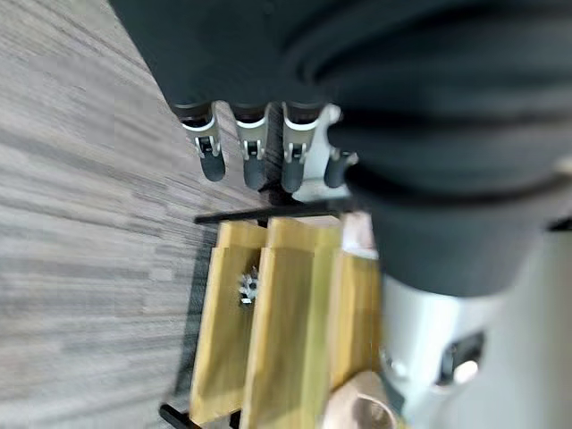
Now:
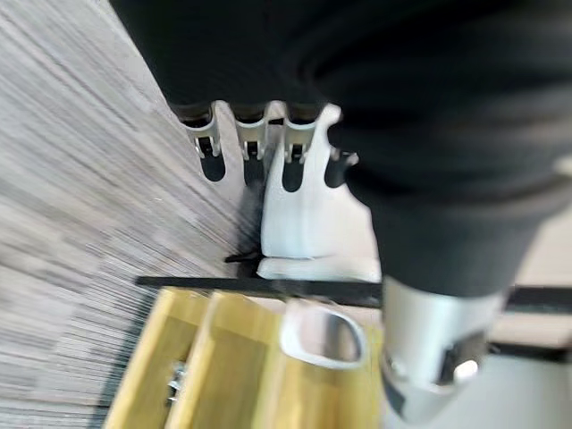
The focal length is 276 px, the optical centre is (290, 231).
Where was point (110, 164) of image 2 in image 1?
[147, 119]
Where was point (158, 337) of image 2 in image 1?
[225, 260]
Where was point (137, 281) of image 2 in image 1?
[196, 220]
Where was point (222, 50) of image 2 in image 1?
on the gripper
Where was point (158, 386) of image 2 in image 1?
[231, 294]
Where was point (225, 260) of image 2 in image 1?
[259, 190]
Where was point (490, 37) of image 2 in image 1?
on the gripper
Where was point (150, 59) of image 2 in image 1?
on the gripper
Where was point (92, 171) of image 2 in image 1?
[135, 128]
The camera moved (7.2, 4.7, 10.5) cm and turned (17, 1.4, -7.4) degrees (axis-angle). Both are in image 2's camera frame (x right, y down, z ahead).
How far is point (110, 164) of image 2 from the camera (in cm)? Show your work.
In image 1: (147, 119)
Lens distortion: small
Without the rotation = (147, 119) rotated by (-17, -1.4, 7.4) degrees = (160, 189)
Shift in x = 160 - 110 = 50 px
Pixels from centre = 160 - 290 = -130 px
Depth = (focal length · move right - pixels from centre · move ahead) / shift = (276 · 7.2 - (-130) · 10.5) / 50 = (1987.2 - (-1365)) / 50 = 3352.2 / 50 = 67.0 cm
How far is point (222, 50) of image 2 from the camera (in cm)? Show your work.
In image 1: it moves with the camera, so can't triangulate
Depth by eye ≈ 7.2 cm
